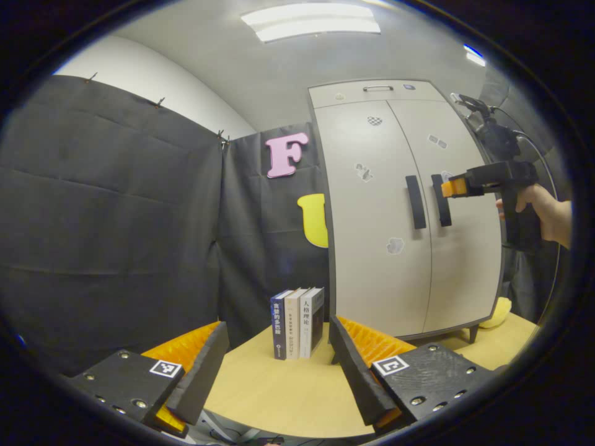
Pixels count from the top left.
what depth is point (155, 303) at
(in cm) It's roughly 70.3 centimeters from the lens.
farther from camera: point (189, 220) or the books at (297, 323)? Point (189, 220) is further.
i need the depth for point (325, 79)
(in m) Close to 1.945 meters.
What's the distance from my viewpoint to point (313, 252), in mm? Close to 1099 millimeters.
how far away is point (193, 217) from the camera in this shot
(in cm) Its depth is about 103.3 centimeters.
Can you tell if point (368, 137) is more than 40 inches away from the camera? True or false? False
